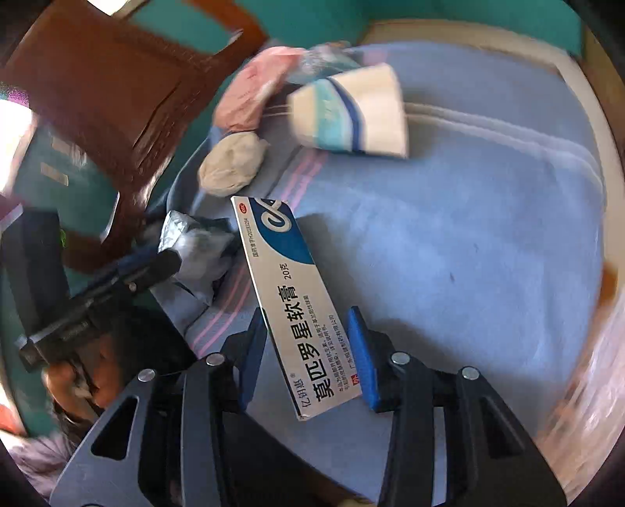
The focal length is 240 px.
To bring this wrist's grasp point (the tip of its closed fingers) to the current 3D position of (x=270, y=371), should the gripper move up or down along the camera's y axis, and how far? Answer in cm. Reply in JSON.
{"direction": "down", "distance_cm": 4.8}

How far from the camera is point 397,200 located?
149mm

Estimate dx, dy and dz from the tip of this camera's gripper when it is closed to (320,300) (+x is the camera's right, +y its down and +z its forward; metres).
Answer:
(0.005, -0.010, 0.004)

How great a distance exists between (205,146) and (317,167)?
0.210 m

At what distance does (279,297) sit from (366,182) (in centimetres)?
10.2

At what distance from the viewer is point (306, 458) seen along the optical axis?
119 mm

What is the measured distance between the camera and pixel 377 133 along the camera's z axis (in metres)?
0.144

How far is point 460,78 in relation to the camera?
0.450 ft

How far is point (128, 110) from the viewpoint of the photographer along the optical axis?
17.8 centimetres

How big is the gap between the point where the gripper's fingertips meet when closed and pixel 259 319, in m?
0.031

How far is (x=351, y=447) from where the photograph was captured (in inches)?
4.34

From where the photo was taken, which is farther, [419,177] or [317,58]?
[317,58]

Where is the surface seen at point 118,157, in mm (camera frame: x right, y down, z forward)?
(-213, -107, 189)

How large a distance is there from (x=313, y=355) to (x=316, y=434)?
68 mm

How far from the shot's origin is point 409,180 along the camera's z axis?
14.8 centimetres

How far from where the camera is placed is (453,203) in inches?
5.03

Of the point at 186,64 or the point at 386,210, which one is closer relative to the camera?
the point at 386,210

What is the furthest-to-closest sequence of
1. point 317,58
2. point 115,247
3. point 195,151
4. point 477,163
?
point 195,151
point 115,247
point 317,58
point 477,163

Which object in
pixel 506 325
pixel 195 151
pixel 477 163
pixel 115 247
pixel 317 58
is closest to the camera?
pixel 506 325

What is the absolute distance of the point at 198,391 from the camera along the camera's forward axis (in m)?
0.061

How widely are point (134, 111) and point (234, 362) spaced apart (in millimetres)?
285

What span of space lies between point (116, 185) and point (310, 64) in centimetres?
24.4

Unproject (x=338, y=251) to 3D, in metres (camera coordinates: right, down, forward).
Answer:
(0.019, -0.001, 0.161)

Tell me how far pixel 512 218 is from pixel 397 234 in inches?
3.03

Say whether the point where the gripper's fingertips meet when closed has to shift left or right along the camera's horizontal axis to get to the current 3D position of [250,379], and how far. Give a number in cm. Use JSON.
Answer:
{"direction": "left", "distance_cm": 2.4}

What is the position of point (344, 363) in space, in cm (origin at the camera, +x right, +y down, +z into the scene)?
(1.8, 5.8, 11.7)

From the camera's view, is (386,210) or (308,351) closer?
(308,351)
